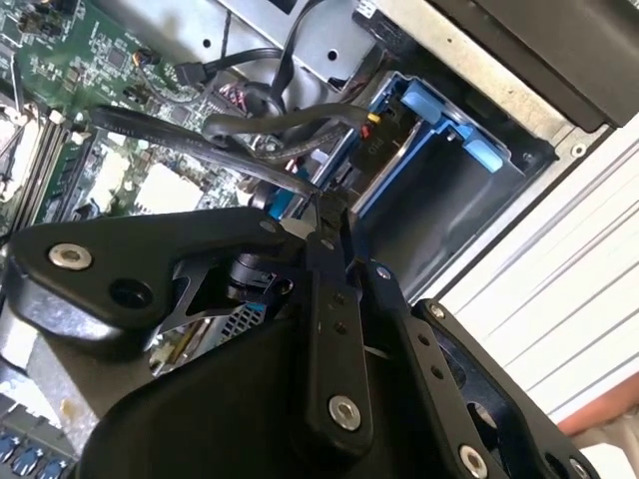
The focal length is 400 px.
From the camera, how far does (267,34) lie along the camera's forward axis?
20.2 centimetres

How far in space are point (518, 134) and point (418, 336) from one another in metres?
0.105

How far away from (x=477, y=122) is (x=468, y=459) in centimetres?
13.0

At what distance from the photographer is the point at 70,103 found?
30.8 cm

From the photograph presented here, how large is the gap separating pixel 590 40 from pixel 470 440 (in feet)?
0.423

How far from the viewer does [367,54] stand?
20.0cm

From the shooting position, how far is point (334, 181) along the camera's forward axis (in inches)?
6.94

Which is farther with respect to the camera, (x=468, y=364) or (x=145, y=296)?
(x=468, y=364)

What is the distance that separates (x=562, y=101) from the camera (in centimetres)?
13.4

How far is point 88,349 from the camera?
65 millimetres

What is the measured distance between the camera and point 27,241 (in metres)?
0.066

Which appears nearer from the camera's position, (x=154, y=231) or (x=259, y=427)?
(x=259, y=427)

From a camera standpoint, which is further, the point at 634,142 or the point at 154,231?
the point at 634,142

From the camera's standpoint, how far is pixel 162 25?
0.290 metres

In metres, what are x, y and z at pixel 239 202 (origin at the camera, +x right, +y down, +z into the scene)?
(-0.065, -0.030, 0.326)

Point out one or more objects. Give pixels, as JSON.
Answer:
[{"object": "wire", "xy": [200, 139]}]

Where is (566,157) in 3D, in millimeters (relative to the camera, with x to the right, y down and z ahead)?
(91, -30, 143)

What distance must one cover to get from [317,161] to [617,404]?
0.637 meters
